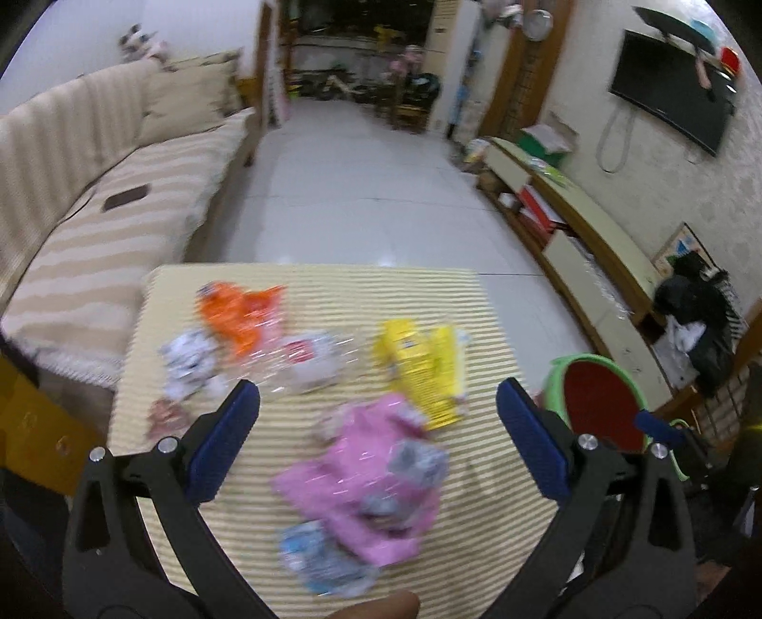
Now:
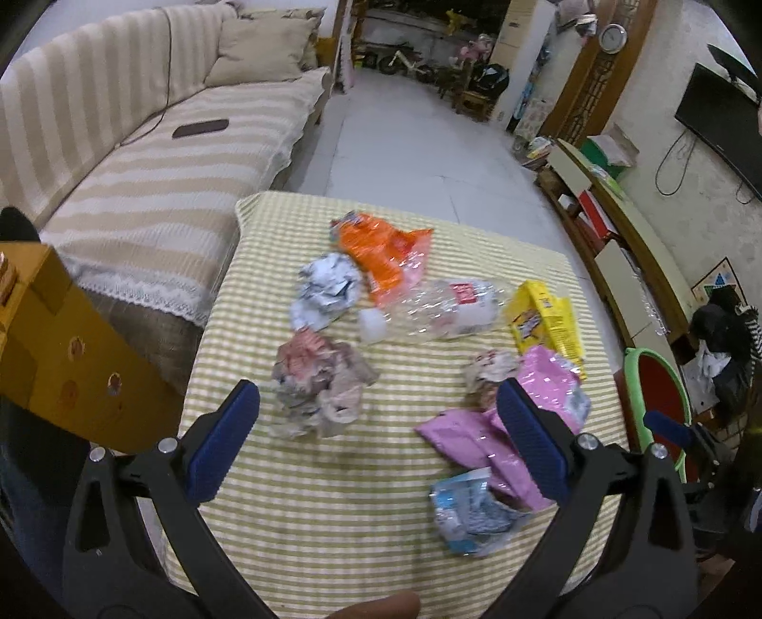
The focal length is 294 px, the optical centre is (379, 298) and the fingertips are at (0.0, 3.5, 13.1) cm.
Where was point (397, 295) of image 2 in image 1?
[255, 355]
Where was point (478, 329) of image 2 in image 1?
[329, 380]
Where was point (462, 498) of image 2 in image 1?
[305, 545]
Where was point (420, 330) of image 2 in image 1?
[278, 387]
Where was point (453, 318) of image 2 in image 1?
[292, 377]
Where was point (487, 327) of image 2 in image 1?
[342, 376]
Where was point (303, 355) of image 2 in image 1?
[158, 423]
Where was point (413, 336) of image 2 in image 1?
[273, 393]
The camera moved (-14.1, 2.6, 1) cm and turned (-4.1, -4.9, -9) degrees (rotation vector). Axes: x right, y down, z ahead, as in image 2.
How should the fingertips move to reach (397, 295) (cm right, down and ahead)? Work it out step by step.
Match in image 1: (255, 355)
Lens distortion: too large to triangulate
Estimated depth ≈ 28.4 cm
Right of the camera = (x - centre x) · depth / focal length = (397 - 379) · 28.4 / 294 = 1.7 cm
Down from the camera = (y - centre y) · depth / focal length = (295 - 298) · 28.4 / 294 = -0.3 cm
Offset = (right, down, depth) - fingertips = (1.7, -0.3, 28.4) - (0.0, 3.5, 13.1) = (1.7, -3.8, 15.3) cm
Between the fingers? no
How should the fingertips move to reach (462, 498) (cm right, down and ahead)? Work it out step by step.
Match in image 1: (305, 545)
Lens distortion: too large to triangulate
Estimated depth ≈ 18.2 cm
Right of the camera ≈ 6.4 cm
Down from the camera ≈ 15.4 cm
Offset = (right, down, depth) - fingertips = (6.4, 15.4, 18.2) - (0.0, 3.5, 13.1) = (6.4, 11.9, 5.1) cm
Between the fingers? no
